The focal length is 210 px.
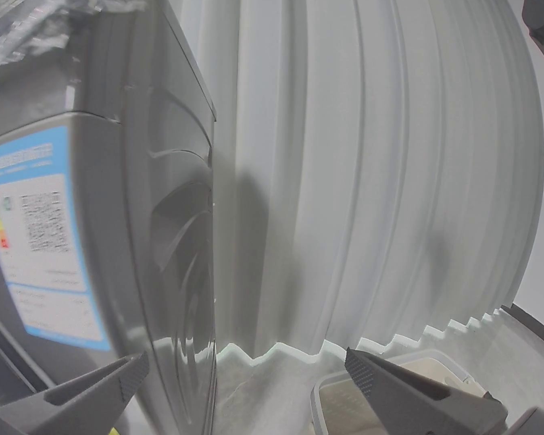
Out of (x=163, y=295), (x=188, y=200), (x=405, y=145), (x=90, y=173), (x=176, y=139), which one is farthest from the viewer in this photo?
(x=405, y=145)

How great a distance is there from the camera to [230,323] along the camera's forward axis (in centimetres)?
72.2

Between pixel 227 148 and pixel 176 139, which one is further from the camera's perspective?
pixel 227 148

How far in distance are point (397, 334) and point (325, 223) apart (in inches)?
29.73

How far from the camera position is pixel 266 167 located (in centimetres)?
59.6

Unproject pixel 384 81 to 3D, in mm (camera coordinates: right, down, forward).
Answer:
(389, -470, 628)

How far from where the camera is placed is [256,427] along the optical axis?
0.44m

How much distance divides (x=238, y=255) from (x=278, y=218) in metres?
0.19

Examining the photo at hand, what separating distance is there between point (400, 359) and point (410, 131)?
2.493 ft

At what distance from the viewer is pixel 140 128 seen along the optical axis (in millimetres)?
104

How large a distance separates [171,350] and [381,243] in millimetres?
729

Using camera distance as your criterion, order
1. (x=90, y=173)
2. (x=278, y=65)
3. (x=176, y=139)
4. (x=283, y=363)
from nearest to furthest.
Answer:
(x=90, y=173) → (x=176, y=139) → (x=278, y=65) → (x=283, y=363)

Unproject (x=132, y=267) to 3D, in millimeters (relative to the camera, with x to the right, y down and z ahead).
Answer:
(-78, 26, 99)

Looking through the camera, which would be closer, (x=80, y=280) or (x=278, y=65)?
(x=80, y=280)

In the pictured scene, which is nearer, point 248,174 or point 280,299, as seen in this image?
point 248,174

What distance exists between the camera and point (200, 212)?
29.5 cm

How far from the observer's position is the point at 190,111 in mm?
213

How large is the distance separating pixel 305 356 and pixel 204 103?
0.93m

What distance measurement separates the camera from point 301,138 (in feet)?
2.17

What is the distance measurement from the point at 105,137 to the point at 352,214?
2.254 feet

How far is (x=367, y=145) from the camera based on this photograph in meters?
0.69

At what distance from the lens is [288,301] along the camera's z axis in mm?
753

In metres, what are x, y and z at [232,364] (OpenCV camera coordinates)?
(-0.143, 0.572, 0.686)
